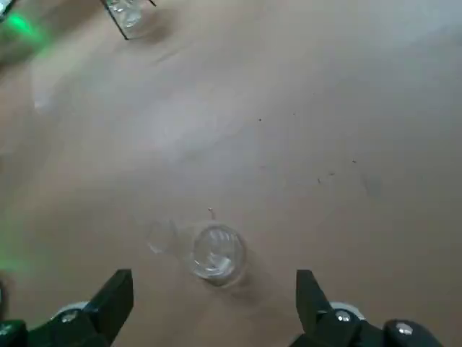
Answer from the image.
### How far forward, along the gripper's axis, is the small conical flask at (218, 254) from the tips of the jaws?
23.7 cm.

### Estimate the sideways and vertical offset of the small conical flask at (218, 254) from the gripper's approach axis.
Left by 1.2 cm, down by 8.8 cm.

